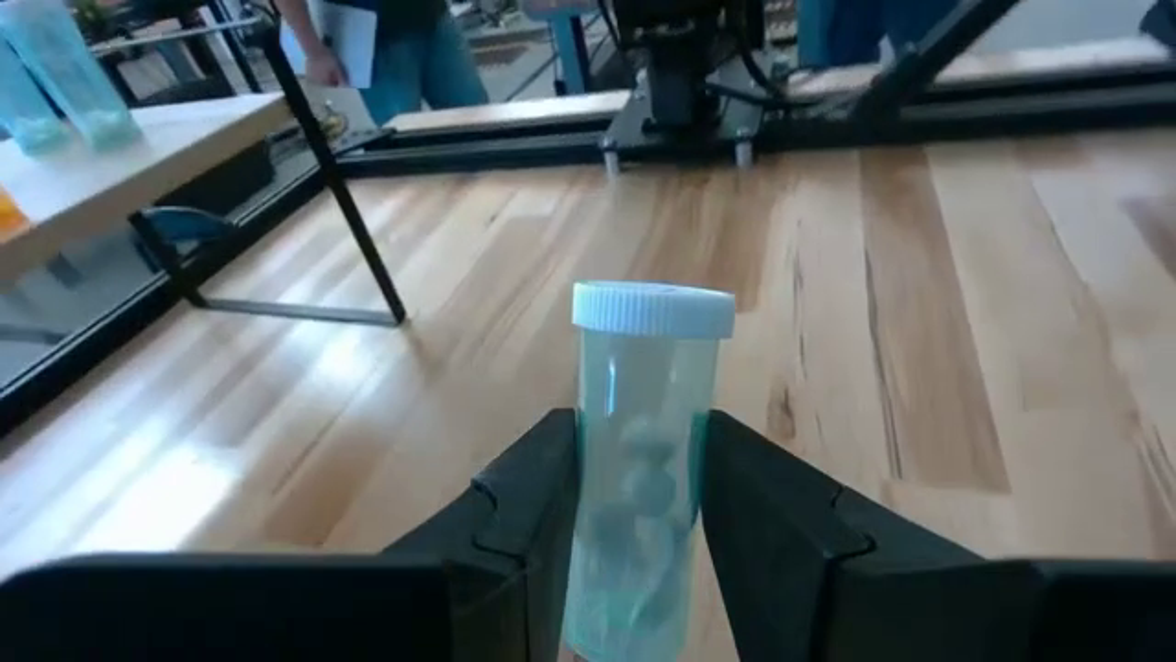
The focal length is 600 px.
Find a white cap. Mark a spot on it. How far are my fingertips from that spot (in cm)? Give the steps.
Where the fingertips would meet: pixel (647, 440), depth: about 11.0 cm
White cap: pixel (634, 309), depth: about 8.8 cm
Ahead = object depth - fingertip depth = 8.8 - 11.0 = -2.2 cm
Right of the fingertips: about -0.4 cm
Down from the fingertips: about -2.3 cm
Total distance = sqrt(ahead^2 + right^2 + down^2) = sqrt((-2.2)^2 + (-0.4)^2 + (-2.3)^2) = 3.2 cm
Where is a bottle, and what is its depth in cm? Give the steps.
Position in the image: (39, 28)
Opposite edges: (44, 86), (90, 55)
Size in pixels = sqrt((90 - 44)^2 + (86 - 55)^2) = 55 px
Actual size: about 2.4 cm
Depth = focal length * actual size / size in pixels = 600 * 2.4 / 55 = 26.2 cm
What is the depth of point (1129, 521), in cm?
19.7
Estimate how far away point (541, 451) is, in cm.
8.5
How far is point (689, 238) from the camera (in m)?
0.39
